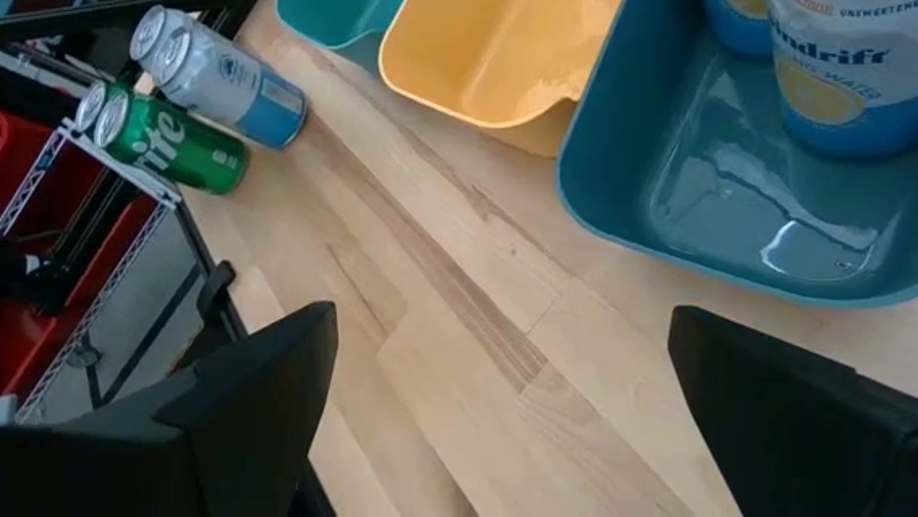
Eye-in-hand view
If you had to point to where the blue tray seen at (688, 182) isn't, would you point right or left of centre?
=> Left.
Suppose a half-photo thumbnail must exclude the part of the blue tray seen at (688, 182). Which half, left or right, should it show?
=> Left.
